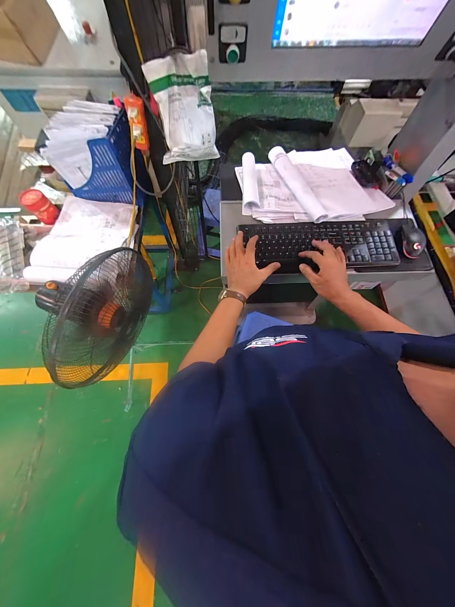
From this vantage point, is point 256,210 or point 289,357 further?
point 256,210

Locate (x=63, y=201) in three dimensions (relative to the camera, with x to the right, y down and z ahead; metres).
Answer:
(-0.750, -0.463, 0.961)

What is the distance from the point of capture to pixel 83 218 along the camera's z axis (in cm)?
92.8

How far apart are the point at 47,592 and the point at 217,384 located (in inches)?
76.97

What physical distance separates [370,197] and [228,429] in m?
0.839

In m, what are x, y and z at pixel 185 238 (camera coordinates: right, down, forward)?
(-0.327, -0.509, 1.644)

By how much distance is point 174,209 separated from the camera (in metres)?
1.450

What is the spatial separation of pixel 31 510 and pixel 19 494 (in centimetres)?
13.7

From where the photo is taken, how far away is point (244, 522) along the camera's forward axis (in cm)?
8.4

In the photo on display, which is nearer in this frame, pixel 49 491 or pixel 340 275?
pixel 340 275

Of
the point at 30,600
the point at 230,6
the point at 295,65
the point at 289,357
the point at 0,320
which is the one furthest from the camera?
the point at 0,320

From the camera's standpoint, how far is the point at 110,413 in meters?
1.399

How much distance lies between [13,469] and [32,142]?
1.956 m

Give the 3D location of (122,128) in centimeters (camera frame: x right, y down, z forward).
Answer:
(-42.1, -70.0, 84.5)

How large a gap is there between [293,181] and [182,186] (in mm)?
776

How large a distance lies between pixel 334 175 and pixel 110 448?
183.4 centimetres

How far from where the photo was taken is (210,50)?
0.462m

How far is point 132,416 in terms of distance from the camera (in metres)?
1.427

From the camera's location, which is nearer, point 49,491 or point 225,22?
point 225,22

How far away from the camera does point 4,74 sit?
1.282 m

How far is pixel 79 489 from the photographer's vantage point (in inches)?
48.71

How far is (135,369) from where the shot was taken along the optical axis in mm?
1505

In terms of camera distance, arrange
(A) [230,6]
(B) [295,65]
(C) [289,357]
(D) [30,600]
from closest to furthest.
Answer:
1. (C) [289,357]
2. (A) [230,6]
3. (B) [295,65]
4. (D) [30,600]
